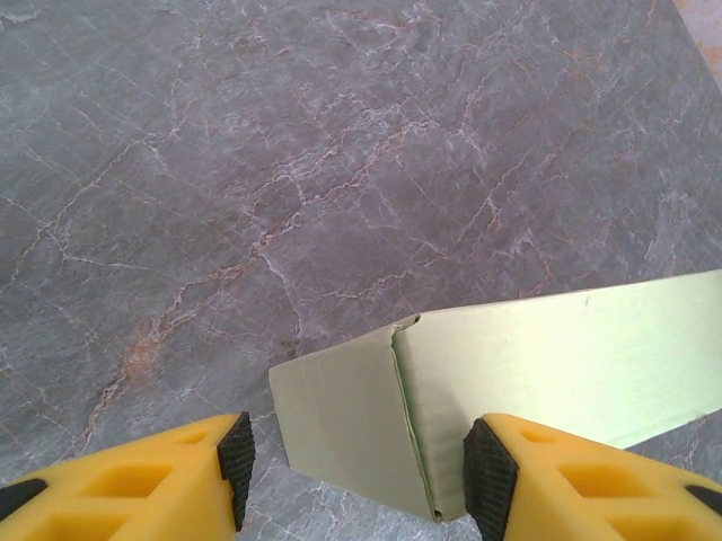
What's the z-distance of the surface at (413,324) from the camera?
~97 mm
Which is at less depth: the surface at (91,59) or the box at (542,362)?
the box at (542,362)
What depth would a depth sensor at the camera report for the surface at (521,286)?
~252 mm
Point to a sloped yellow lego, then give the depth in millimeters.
not in this picture
